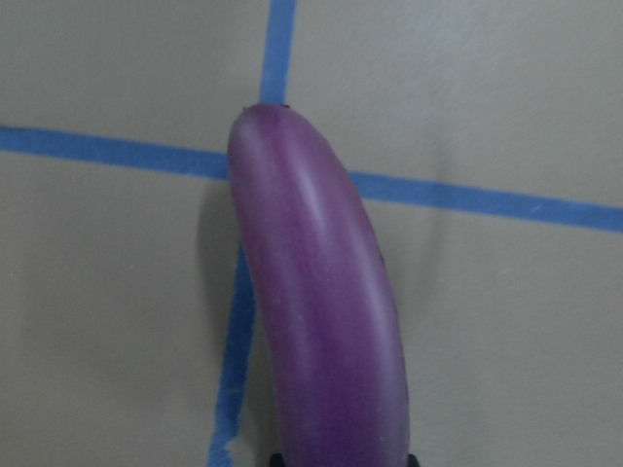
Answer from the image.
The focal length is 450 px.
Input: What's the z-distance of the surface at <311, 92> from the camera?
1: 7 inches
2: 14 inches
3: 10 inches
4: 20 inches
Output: 1
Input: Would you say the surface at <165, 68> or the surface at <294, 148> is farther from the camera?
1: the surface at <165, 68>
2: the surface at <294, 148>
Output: 1
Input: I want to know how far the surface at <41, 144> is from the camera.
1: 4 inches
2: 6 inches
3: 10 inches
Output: 2
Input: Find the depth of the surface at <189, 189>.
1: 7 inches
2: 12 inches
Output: 1
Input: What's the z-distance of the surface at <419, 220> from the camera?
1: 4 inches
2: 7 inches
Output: 2
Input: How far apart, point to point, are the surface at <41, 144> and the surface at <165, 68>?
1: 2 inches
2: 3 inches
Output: 1
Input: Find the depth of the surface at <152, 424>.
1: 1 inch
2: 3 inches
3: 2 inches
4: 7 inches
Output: 4
